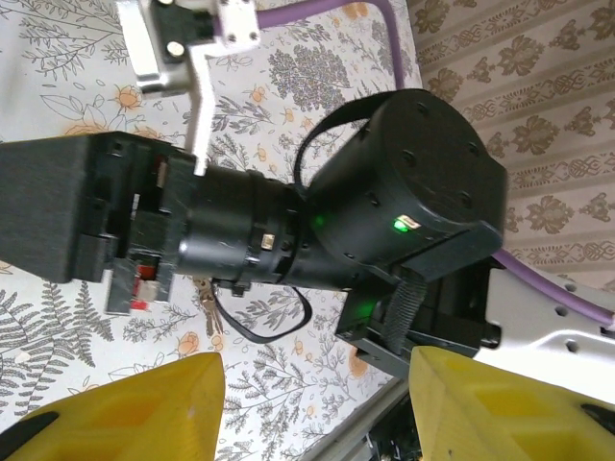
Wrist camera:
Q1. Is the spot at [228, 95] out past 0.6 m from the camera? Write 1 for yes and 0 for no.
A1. 0

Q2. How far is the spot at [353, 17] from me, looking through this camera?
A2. 56 cm from the camera.

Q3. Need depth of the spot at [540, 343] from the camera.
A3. Looks like 19 cm.

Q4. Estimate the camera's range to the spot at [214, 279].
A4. 18 cm, roughly.

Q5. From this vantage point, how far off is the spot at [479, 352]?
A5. The depth is 19 cm.

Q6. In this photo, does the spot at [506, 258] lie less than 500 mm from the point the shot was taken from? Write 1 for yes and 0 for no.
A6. 1

